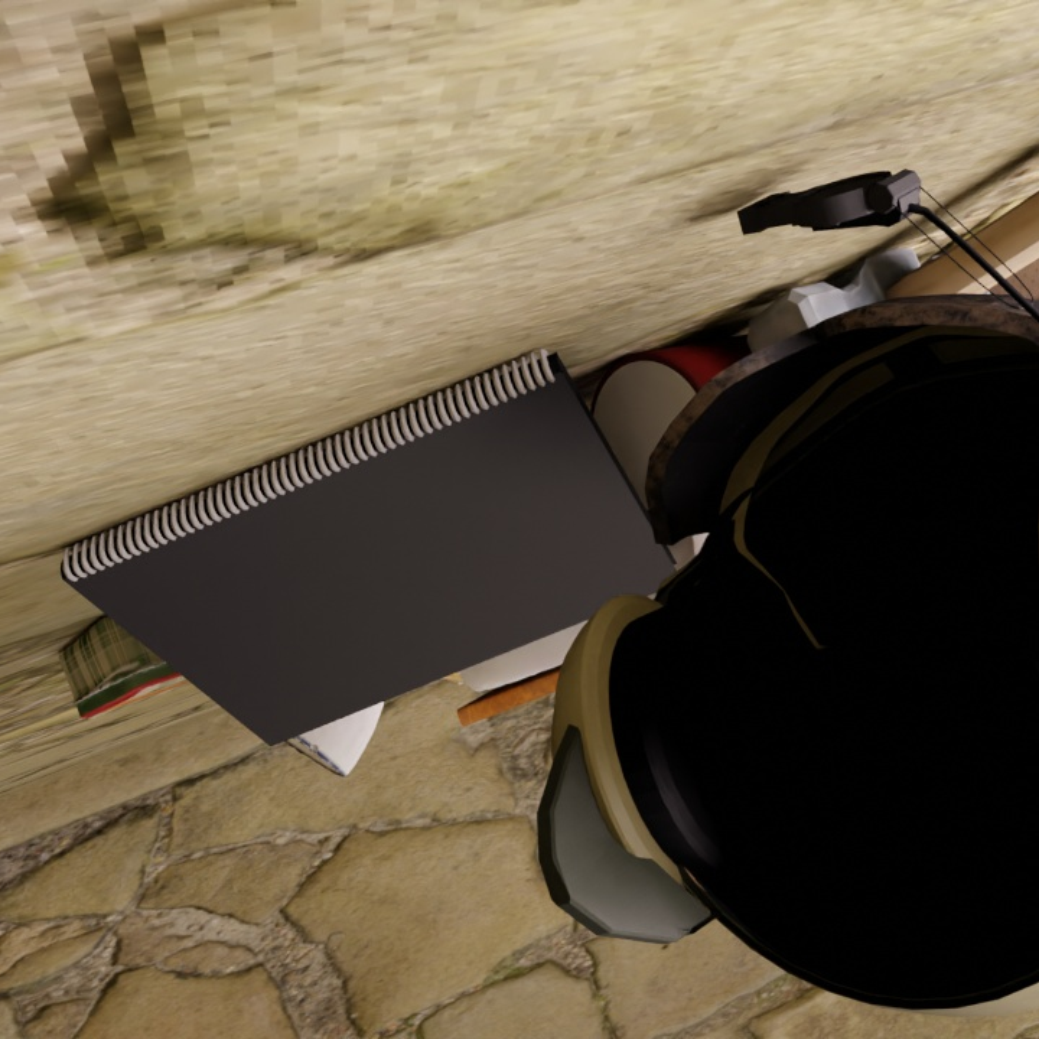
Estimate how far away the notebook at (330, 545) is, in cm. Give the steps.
Edge pixels: (151, 650), (614, 460)
Physical size ~ 20.8 cm
Size in pixels = sqrt((614 - 151)**2 + (650 - 460)**2) = 500 px
Focal length ~ 1320 px
Distance from the camera = focal length * physical size / size in pixels = 1320 * 20.8 / 500 = 54.9 cm
